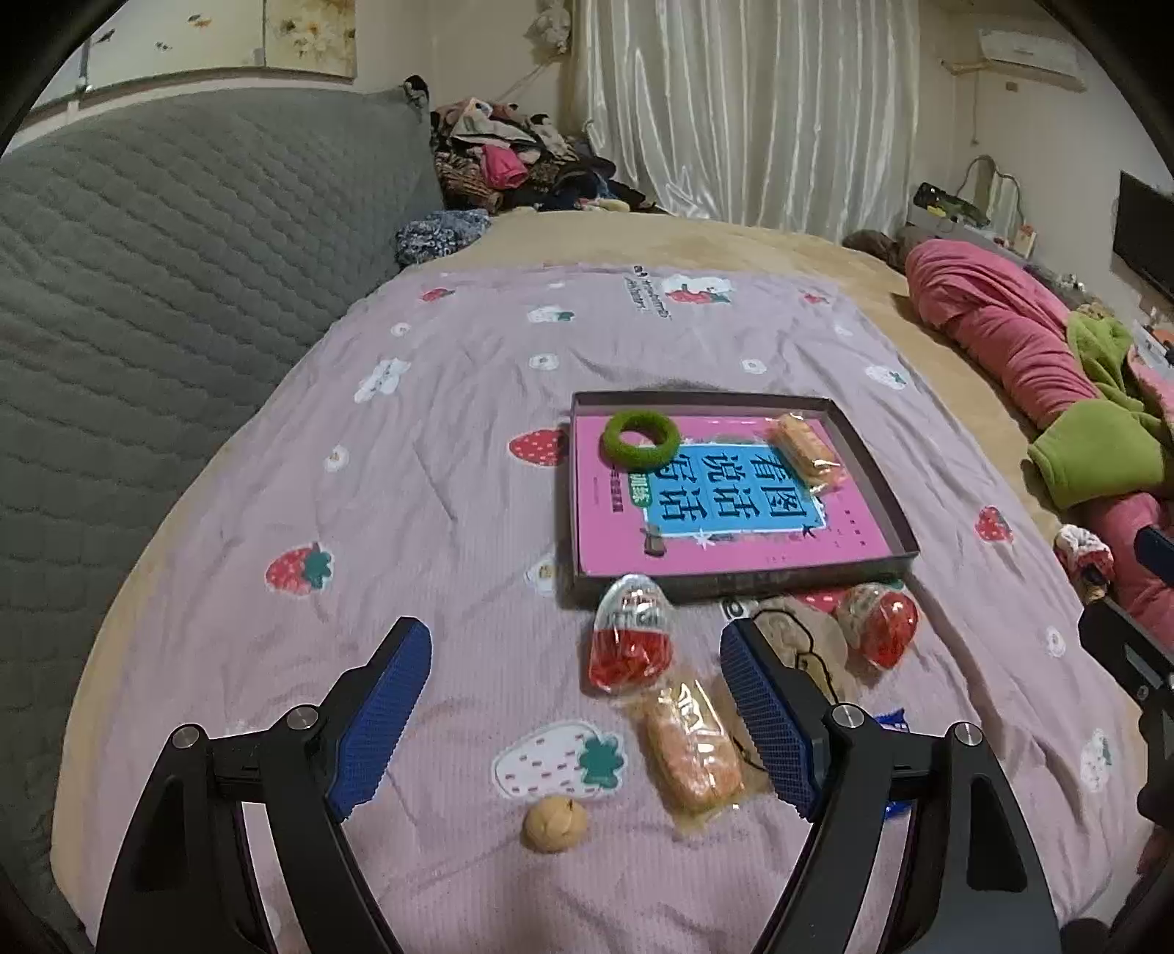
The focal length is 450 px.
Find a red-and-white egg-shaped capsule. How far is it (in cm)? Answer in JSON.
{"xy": [630, 644], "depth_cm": 26.5}
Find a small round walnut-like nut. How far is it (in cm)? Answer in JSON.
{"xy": [555, 823], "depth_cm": 20.1}
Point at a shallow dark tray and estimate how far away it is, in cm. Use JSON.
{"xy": [877, 483], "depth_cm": 38.6}
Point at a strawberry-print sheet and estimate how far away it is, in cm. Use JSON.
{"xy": [412, 456], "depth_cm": 43.7}
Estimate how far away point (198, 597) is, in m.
0.288
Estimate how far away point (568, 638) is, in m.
0.307
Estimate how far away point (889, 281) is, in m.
1.017
